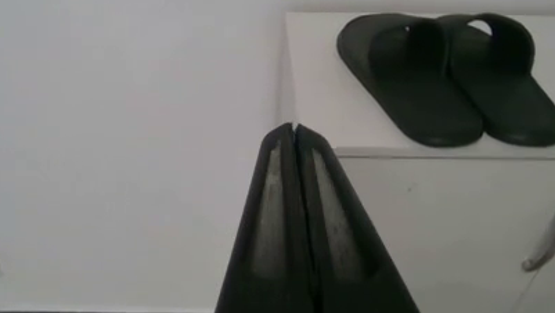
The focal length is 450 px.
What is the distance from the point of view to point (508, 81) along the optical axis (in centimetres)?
34.7

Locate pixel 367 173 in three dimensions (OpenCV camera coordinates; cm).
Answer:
(5.9, 1.2, 30.0)

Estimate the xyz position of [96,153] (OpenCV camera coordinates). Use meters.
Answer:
(-0.239, -0.004, 0.571)

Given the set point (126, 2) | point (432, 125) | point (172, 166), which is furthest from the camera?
point (172, 166)

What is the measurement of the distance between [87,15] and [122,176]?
22.4 cm

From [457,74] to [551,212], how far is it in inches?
4.97

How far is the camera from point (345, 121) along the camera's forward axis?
309 millimetres

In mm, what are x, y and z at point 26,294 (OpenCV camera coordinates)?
(-440, 242, 750)

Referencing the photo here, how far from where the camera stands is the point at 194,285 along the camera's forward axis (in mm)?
763

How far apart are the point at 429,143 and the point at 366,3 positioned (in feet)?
0.81

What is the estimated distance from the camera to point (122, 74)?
0.51 metres

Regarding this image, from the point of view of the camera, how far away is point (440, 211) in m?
0.33

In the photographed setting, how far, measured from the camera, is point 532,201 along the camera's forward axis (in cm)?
33.3

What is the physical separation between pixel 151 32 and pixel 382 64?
26.2 centimetres

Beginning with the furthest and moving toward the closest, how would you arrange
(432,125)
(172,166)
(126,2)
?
(172,166) > (126,2) > (432,125)

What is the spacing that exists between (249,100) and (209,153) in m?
0.10

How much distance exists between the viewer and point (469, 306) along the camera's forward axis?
420 millimetres

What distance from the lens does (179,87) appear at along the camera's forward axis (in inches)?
20.54

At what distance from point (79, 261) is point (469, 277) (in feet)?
1.91

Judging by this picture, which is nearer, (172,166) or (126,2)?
(126,2)

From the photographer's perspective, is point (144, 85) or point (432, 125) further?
point (144, 85)

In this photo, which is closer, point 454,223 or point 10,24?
point 454,223

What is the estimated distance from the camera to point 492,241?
358 millimetres
